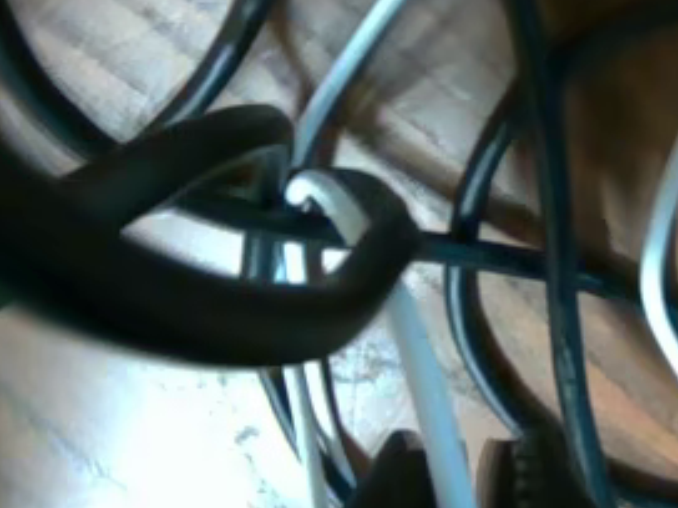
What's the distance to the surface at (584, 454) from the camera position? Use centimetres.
13.6 centimetres
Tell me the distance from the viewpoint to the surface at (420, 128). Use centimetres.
11.9 centimetres
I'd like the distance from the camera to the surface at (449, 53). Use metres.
0.113 metres
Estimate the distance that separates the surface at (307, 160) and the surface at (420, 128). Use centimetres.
1.8 centimetres
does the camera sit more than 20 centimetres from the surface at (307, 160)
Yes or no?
no
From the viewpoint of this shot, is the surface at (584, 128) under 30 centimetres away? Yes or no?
yes
